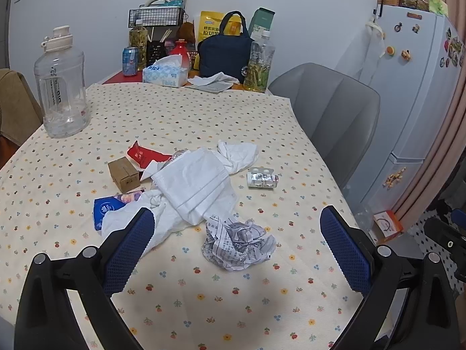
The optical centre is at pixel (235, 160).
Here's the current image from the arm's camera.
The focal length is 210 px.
- Hey, could you tell me where the red wrapper sits relative to the gripper camera? Give me x, y, z in centimeters, with the axes defined as x right, y down, z forward.
= (-15.7, 0.6, 32.4)
- Give the position of the white face mask in the camera frame (x right, y down, z forward), in centimeters.
= (-4.6, 4.2, 23.7)
- Assuming the axes x right, y down, z forward, what is the location of the used blister pack in centimeters relative to the camera?
= (3.9, 4.2, 30.2)
